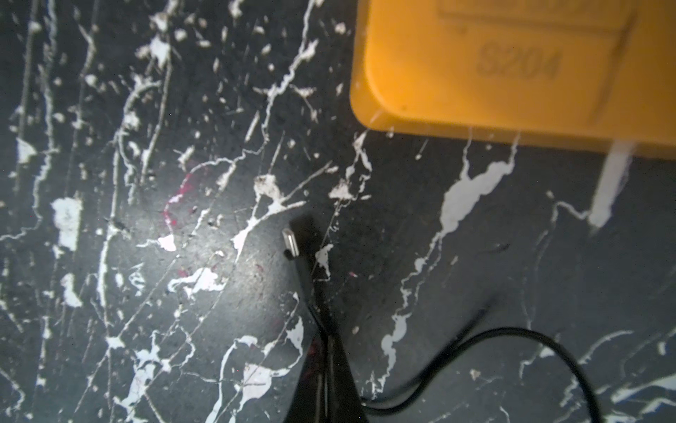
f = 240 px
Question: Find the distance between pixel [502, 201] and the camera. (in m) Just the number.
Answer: 0.080

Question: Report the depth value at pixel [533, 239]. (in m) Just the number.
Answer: 0.084

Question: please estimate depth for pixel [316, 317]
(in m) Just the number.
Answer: 0.092

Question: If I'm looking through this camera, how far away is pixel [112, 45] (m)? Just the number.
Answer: 0.070

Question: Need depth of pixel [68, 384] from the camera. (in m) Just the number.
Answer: 0.105

